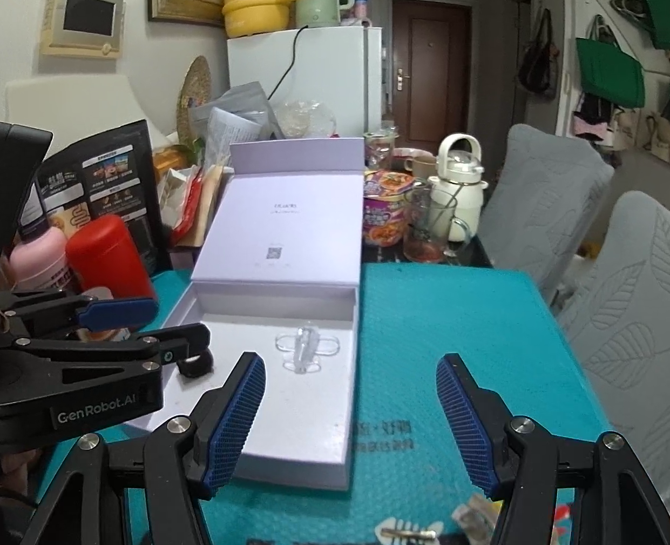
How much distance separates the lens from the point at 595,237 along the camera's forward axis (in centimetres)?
160.3

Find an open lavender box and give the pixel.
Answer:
[303,457]

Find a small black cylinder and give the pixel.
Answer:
(195, 365)

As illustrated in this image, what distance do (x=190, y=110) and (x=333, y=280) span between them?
0.546m

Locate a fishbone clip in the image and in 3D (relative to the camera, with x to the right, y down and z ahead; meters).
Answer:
(406, 533), at (0.054, 0.211, 0.202)

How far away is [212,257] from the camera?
43.3 cm

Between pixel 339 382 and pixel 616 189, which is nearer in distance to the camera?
pixel 339 382

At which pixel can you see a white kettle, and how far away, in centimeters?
(458, 182), 53.0 centimeters

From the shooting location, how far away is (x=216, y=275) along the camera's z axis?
41.5 centimetres

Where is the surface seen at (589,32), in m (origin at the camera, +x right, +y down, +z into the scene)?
(1.363, -1.316, 1.036)

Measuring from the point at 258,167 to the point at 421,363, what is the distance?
1.306ft

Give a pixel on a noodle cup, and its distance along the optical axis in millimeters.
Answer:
(385, 214), 550 millimeters

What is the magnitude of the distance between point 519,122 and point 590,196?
98.80 inches

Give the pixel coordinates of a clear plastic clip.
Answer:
(306, 343)

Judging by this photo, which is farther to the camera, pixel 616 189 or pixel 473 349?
pixel 616 189

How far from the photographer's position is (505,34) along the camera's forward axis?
2.230 metres

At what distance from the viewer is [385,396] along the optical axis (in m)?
0.328

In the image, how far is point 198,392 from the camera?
33.3 cm

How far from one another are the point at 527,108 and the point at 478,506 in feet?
8.482

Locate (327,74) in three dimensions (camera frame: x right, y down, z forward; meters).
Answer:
(-0.028, -0.622, 0.917)

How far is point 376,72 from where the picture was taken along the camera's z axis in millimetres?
908

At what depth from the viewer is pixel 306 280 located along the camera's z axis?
15.75 inches

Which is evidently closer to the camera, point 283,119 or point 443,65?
point 283,119
